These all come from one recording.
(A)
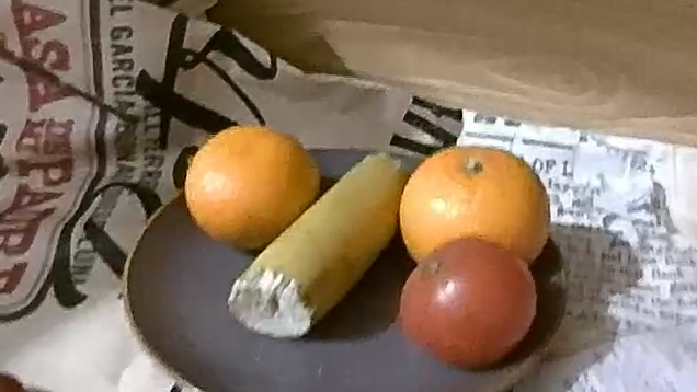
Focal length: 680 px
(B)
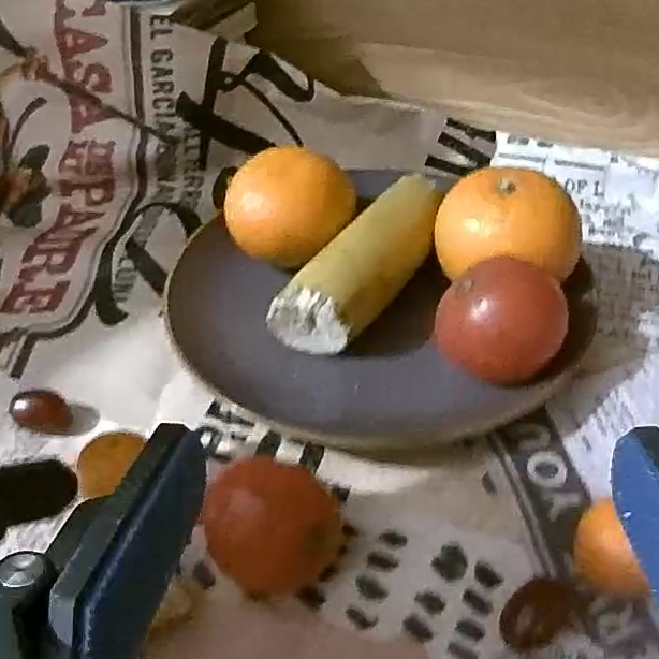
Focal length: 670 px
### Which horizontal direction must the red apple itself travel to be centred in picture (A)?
left

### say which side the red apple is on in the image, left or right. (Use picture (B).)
right

